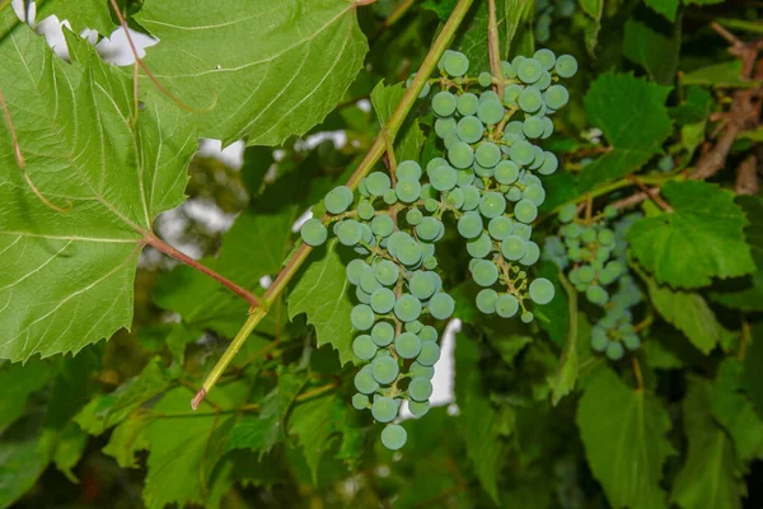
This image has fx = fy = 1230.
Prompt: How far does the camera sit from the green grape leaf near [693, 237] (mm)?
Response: 706 mm.

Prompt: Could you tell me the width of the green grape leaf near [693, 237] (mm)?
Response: 65 mm.

